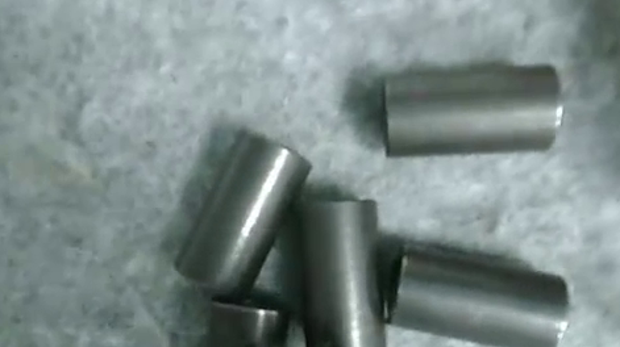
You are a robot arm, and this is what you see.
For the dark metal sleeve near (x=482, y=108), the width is 0.7in.
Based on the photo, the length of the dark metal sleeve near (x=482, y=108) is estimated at 1.3in.
